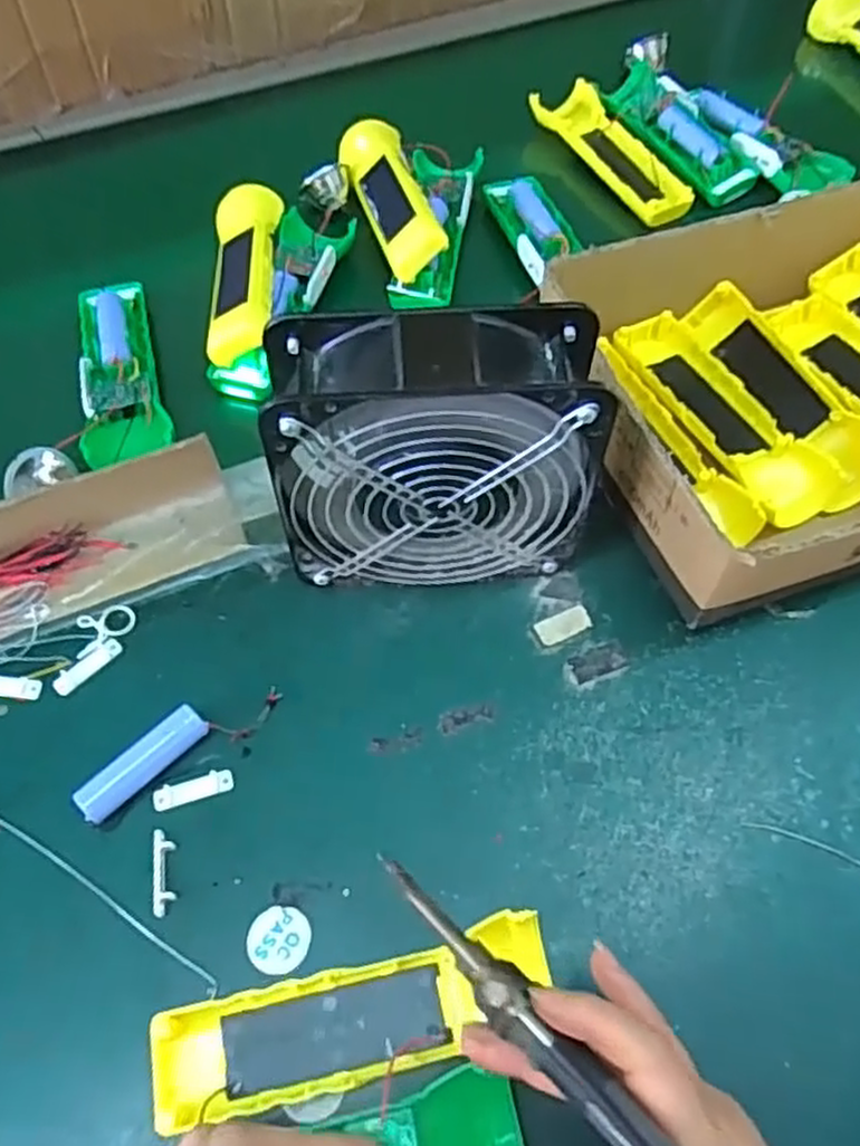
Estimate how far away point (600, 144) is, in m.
0.658
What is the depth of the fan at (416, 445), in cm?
40.9
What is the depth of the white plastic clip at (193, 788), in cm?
39.7
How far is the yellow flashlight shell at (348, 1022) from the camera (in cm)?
34.1
